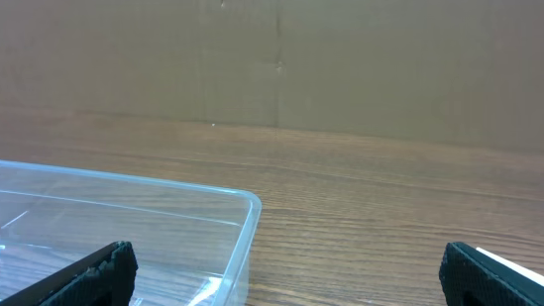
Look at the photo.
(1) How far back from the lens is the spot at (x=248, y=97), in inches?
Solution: 24.7
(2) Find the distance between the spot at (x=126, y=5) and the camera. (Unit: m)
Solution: 0.587
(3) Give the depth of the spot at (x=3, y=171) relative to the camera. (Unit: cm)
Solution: 31.3
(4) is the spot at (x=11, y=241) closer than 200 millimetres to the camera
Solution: No.
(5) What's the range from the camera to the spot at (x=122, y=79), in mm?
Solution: 659
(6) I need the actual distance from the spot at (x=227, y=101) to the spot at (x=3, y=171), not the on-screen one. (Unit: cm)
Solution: 38.5
